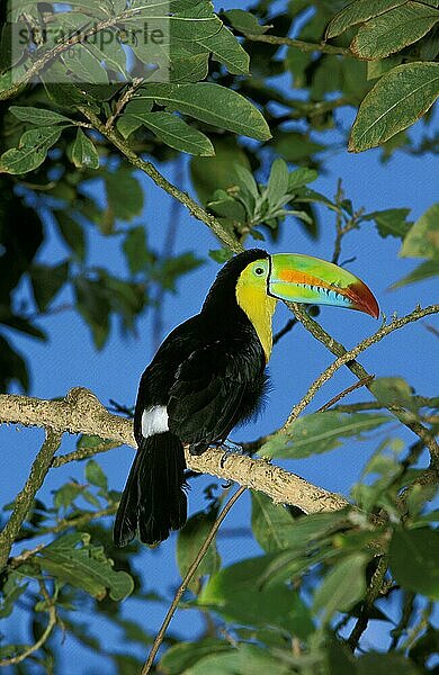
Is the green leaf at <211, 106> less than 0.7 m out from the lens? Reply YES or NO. NO
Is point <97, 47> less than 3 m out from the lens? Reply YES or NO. YES
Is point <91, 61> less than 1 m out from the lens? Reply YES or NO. NO
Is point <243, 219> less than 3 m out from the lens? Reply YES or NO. YES
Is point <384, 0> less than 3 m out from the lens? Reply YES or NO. YES
